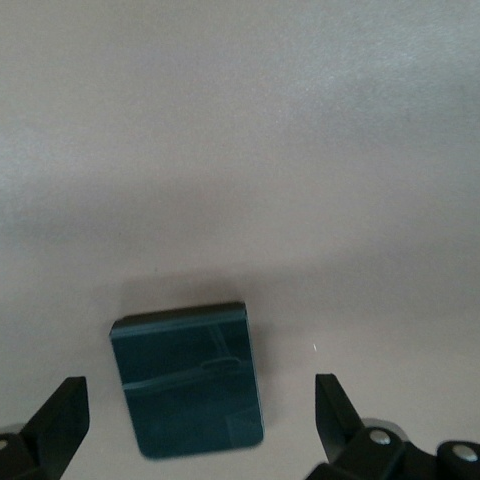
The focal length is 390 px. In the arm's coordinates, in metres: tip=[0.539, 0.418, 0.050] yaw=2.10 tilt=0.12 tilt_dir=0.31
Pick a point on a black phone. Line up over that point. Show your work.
Black phone: at (187, 380)
Spot straight below the gripper: (206, 344)
Error right in the image ≈ -0.011 m
Error up in the image ≈ -0.020 m
Image right, in the arm's axes = (cos(yaw), sin(yaw)) = (cos(2.10), sin(2.10)) = (-0.505, 0.863)
Image up, in the arm's axes = (-sin(yaw), cos(yaw)) = (-0.863, -0.505)
Move = error right × image right + error up × image up = -0.011 × (-0.505, 0.863) + (-0.020) × (-0.863, -0.505) = (0.023, 0.001) m
New position = tip + move = (0.539, 0.418) + (0.023, 0.001) = (0.562, 0.419) m
Length of the move = √(0.023² + 0.001²) = 0.023 m
Lined up already (within 0.02 m)? 0.023 ≥ 0.02, so no
